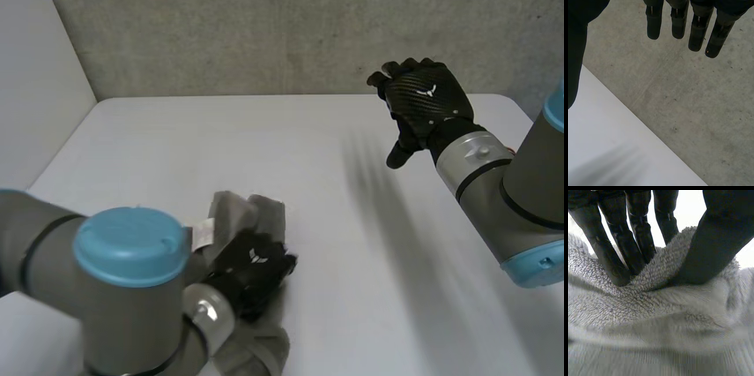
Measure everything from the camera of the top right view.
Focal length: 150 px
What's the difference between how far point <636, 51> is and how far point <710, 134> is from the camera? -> Around 4.0 inches.
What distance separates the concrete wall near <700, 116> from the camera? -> Around 23.5 inches.
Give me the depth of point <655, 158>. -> Around 19.2 inches.
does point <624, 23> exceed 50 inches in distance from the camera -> Nope.
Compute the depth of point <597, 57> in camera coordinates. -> Around 29.5 inches.
